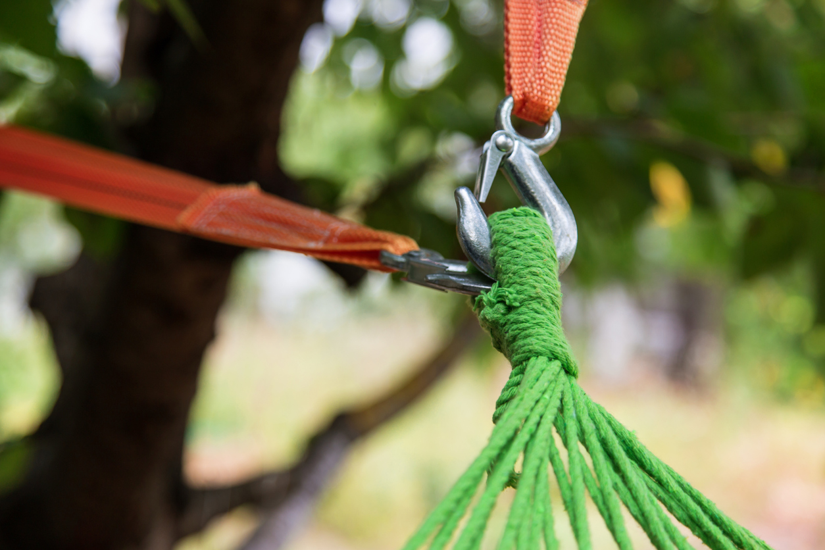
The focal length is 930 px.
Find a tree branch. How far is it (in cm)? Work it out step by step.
Position in the image: (316, 459)
Endpoints: (177, 536), (479, 333)
Span in pixels = √((479 − 177)² + (536 − 333)²) = 364 px
Actual span ≈ 40.6 cm
Depth = focal length × actual span ÷ span in pixels = 930 × 40.6 ÷ 364 = 103.7 cm
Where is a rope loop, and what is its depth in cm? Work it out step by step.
Position in the image: (523, 298)
Endpoints: (500, 416), (522, 207)
Span in pixels = √((522 − 500)² + (416 − 207)²) = 210 px
Actual span ≈ 8.6 cm
Depth = focal length × actual span ÷ span in pixels = 930 × 8.6 ÷ 210 = 38.1 cm
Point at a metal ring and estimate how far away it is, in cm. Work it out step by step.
Position in the image: (531, 143)
Endpoints: (496, 112), (558, 140)
Span in pixels = √((558 − 496)² + (140 − 112)²) = 68 px
Actual span ≈ 3.1 cm
Depth = focal length × actual span ÷ span in pixels = 930 × 3.1 ÷ 68 = 42.4 cm
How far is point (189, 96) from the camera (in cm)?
70.3
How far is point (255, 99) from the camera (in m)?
0.694
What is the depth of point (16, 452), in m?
0.891
